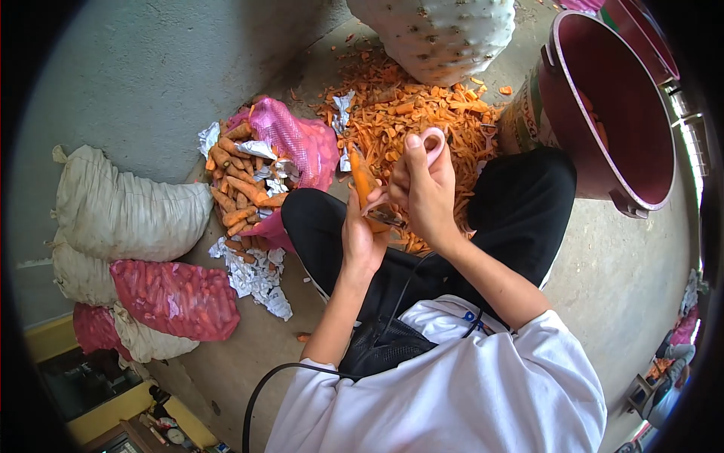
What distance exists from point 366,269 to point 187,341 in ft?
4.461

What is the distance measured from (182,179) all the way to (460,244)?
56.37 inches

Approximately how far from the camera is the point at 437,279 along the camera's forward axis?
0.454 m

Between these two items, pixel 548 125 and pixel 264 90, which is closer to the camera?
pixel 548 125

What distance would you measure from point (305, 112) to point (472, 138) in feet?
2.125

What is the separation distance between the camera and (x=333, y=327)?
1.062 feet

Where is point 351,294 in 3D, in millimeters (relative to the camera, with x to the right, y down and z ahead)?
(-18, 95, 320)

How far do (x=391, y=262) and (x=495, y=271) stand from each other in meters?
0.197

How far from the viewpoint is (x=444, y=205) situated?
0.750 ft

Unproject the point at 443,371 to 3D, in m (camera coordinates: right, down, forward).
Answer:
(0.101, 0.181, 0.238)

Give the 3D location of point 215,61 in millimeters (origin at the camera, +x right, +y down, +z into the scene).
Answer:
(-586, -658, 600)

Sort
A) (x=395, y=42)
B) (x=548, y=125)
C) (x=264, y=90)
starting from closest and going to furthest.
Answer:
(x=548, y=125) < (x=395, y=42) < (x=264, y=90)

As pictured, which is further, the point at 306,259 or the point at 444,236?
the point at 306,259

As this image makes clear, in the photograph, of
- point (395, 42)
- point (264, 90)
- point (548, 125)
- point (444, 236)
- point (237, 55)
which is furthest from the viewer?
point (264, 90)

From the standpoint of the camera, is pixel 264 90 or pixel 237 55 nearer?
pixel 237 55

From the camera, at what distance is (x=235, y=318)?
910 mm

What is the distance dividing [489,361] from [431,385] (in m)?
0.075

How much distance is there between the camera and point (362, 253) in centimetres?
30.9

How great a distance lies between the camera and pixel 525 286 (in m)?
0.249

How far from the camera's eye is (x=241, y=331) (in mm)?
1031

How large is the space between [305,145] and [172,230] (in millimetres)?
695

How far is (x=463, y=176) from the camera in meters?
0.637

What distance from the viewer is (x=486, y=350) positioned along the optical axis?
0.746 ft
